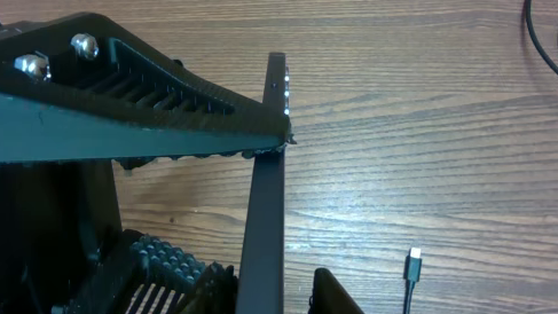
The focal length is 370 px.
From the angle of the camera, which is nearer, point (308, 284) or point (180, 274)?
point (180, 274)

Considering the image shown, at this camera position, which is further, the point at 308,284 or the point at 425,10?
the point at 425,10

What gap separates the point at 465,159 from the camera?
1.140 ft

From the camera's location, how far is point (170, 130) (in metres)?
0.085

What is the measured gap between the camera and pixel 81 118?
77 mm

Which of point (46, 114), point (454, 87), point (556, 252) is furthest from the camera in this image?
point (454, 87)

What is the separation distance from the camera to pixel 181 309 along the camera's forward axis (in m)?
0.069

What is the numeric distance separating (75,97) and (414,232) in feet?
1.018

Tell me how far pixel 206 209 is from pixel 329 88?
0.171 m

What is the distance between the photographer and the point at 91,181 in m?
0.140

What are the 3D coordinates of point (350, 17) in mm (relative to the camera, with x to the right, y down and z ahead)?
(78, -153, 405)

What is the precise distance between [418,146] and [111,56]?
308 millimetres

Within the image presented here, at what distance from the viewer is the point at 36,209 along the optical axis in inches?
4.74

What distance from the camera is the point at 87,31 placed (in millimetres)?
101

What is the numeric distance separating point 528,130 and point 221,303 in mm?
377

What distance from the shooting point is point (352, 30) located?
400 millimetres

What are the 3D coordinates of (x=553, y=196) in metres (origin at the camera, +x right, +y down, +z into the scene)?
(0.245, 0.035, 0.332)

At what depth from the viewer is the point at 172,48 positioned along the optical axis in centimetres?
40.8

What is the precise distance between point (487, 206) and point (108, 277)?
12.37 inches

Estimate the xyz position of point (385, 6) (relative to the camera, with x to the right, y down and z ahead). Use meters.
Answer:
(0.118, -0.166, 0.407)

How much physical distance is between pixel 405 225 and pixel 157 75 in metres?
0.284

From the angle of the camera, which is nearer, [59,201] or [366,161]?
[59,201]

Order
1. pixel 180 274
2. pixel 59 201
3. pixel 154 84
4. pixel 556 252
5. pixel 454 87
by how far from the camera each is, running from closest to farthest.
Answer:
pixel 154 84
pixel 59 201
pixel 180 274
pixel 556 252
pixel 454 87
